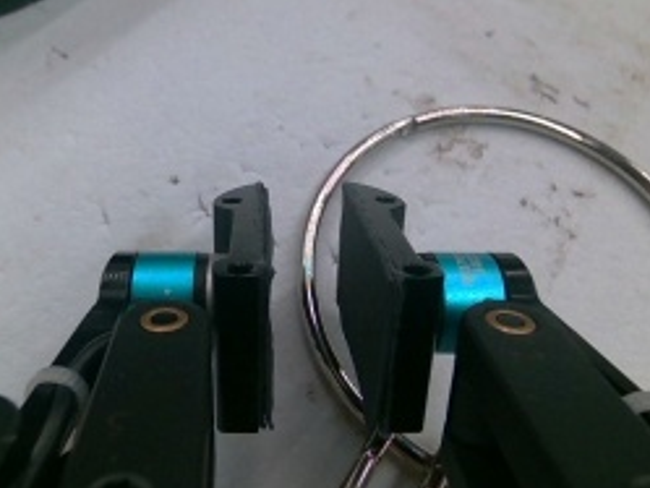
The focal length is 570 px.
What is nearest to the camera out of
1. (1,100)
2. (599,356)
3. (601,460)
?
(601,460)

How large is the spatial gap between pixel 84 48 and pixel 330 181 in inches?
2.71

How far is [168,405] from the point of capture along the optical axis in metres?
0.055

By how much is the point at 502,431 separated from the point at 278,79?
9.8 cm

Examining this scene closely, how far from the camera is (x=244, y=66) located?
136 millimetres

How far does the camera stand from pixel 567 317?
0.121 meters

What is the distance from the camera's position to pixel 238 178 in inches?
4.80

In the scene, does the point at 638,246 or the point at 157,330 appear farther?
the point at 638,246

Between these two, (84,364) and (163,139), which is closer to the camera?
(84,364)

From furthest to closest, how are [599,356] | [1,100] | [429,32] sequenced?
[429,32], [1,100], [599,356]

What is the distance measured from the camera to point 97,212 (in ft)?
0.370

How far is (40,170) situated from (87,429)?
8.1 centimetres

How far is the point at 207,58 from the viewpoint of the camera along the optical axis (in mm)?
135

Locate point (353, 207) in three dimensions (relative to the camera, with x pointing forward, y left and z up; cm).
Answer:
(9.4, -0.4, 0.6)

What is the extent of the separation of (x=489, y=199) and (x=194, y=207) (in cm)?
6.5

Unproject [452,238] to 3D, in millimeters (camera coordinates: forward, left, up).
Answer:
(125, -27, 1)

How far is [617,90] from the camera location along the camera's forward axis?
0.500 feet

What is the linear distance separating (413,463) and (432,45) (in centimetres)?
10.2

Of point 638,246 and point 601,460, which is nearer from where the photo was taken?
point 601,460

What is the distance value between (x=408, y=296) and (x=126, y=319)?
36 millimetres

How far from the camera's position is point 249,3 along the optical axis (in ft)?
0.476

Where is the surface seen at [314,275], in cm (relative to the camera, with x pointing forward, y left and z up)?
(11.5, 0.2, -0.6)

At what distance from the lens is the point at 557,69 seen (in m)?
0.152
